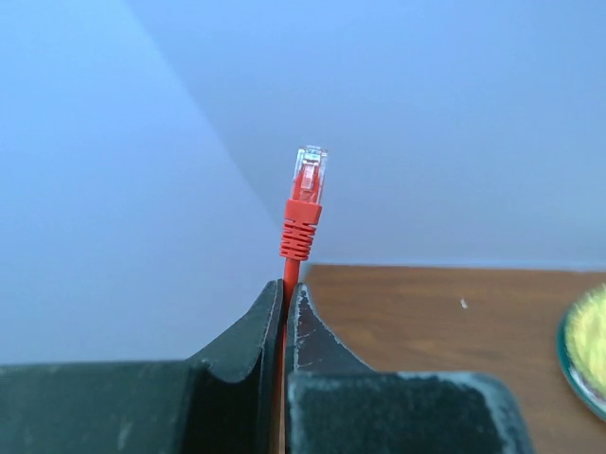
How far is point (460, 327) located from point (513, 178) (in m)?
0.24

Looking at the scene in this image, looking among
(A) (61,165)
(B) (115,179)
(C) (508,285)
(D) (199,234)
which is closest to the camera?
(A) (61,165)

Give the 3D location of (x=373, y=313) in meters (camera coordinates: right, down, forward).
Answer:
(0.117, 0.152, 0.671)

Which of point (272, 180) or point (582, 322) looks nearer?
point (582, 322)

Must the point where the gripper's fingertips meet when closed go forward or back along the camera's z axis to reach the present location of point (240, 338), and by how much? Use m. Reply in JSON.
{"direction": "back", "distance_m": 0.060}

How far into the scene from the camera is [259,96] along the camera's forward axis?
58.8cm

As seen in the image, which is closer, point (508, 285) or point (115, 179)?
point (115, 179)

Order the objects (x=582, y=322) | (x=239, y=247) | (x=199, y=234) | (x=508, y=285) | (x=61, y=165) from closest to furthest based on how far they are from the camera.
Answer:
(x=582, y=322) < (x=61, y=165) < (x=508, y=285) < (x=199, y=234) < (x=239, y=247)

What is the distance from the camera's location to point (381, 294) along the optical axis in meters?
0.70

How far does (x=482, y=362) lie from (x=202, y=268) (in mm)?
467

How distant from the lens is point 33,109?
468mm

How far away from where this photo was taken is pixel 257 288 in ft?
2.45

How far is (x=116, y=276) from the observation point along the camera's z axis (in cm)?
53.9

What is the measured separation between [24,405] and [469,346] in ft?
1.93

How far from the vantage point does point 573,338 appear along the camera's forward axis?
44.2cm

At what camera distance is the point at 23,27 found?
461 mm

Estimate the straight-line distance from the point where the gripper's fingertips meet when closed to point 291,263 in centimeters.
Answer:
1.3

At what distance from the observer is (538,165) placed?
1.511ft

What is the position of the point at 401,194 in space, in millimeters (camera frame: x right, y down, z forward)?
(148, -57, 595)

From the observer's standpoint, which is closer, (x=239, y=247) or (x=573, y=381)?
(x=573, y=381)

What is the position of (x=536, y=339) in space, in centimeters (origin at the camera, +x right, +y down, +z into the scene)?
(31.0, 14.9, 49.7)

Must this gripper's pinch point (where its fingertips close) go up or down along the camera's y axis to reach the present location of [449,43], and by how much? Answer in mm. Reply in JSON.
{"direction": "up", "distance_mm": 234}

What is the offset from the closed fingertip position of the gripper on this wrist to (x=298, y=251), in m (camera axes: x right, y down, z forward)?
(0.004, -0.016, -0.007)

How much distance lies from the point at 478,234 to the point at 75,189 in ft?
1.95

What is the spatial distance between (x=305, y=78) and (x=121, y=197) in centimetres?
32.3

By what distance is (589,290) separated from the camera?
51.0 cm

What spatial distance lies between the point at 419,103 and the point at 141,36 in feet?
1.46
